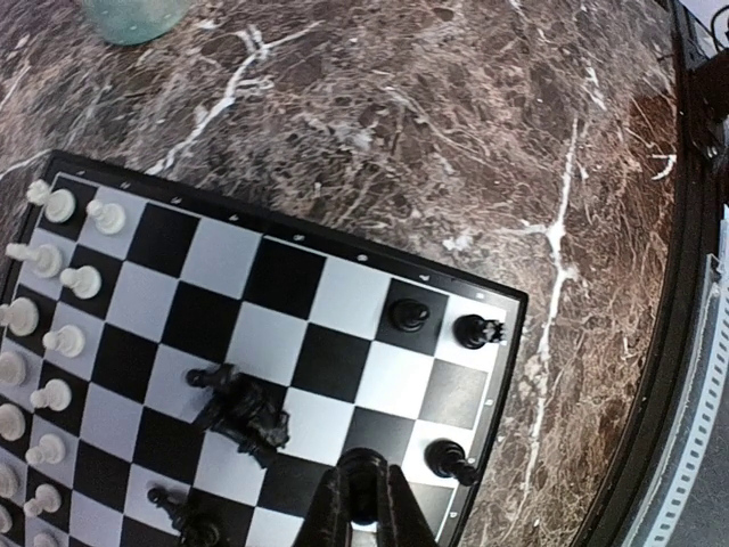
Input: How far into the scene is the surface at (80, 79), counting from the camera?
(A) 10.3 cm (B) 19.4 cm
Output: (B)
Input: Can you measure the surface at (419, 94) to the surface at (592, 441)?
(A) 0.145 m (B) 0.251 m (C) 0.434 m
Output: (B)
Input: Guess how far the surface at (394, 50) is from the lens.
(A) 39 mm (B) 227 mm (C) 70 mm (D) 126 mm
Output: (B)
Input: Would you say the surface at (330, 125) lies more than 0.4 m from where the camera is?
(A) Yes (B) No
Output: (B)
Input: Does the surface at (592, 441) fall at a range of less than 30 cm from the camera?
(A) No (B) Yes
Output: (B)
